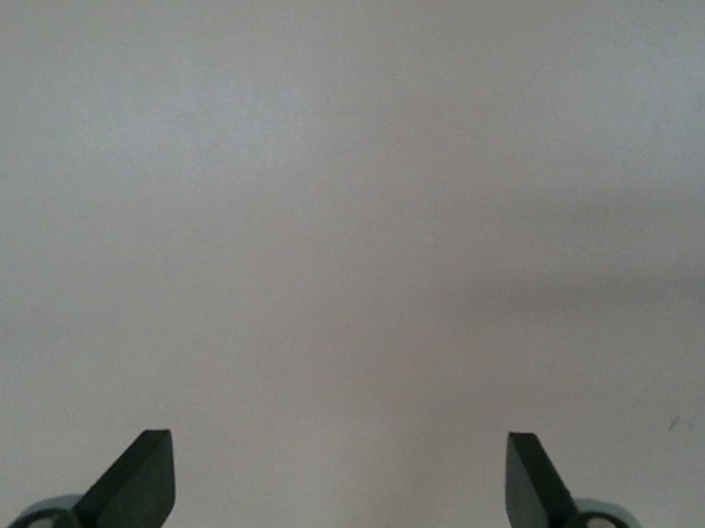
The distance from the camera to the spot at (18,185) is 64.3 centimeters.
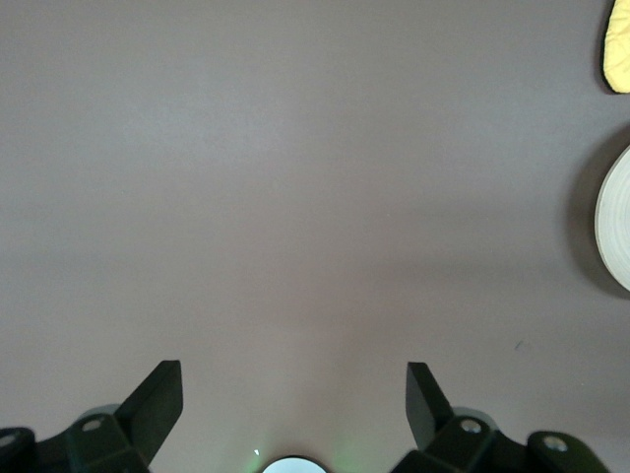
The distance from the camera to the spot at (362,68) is 57.3 centimeters.
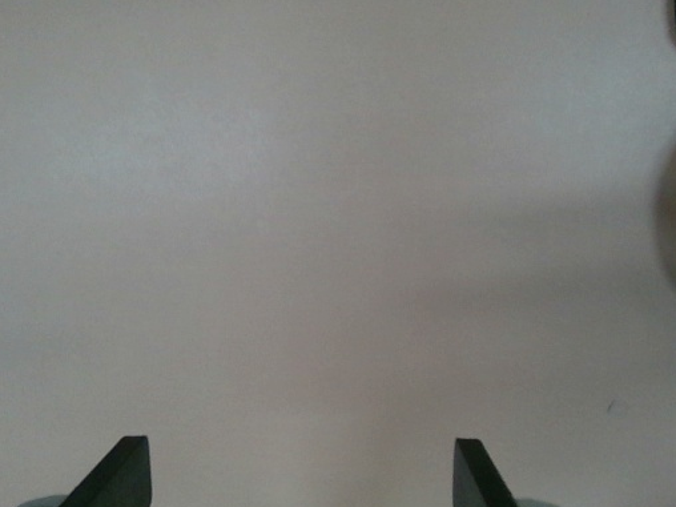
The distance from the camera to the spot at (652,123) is 59.6 centimeters.
